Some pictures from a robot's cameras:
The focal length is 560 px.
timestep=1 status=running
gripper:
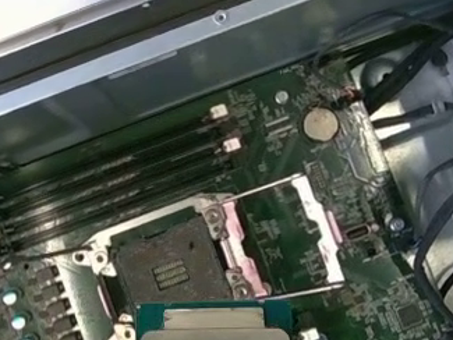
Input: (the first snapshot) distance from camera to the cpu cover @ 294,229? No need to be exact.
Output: The camera is 33 centimeters from the cpu cover @ 294,229.
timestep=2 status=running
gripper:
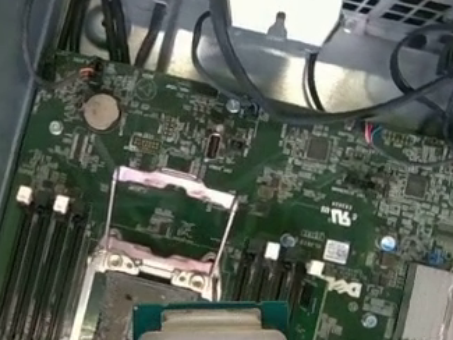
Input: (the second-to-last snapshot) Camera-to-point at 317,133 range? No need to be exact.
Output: Its depth is about 33 centimeters.
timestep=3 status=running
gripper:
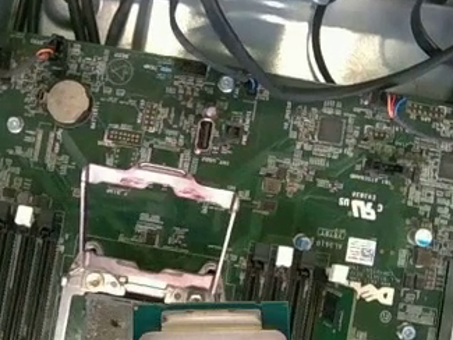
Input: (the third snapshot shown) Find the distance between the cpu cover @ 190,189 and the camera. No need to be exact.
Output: About 26 centimeters from the camera.
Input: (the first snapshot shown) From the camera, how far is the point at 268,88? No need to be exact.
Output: Approximately 33 centimeters.
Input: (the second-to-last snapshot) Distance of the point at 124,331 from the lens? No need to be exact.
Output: I'd estimate 30 centimeters.
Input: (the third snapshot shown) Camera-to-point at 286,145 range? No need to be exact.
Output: It's roughly 26 centimeters from the lens.
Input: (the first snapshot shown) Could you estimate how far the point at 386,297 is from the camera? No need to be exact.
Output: The point at 386,297 sits about 33 centimeters away.
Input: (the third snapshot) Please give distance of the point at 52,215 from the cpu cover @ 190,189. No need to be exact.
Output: It's about 6 centimeters.
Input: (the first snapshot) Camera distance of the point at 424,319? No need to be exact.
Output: Close to 33 centimeters.
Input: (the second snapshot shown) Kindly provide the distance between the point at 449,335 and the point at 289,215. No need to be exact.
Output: Straight line: 10 centimeters.
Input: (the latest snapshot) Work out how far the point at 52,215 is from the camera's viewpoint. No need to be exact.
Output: 24 centimeters, roughly.
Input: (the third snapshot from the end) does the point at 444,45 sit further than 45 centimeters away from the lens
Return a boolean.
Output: false
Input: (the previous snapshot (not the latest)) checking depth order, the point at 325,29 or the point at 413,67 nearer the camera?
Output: Closer: the point at 325,29
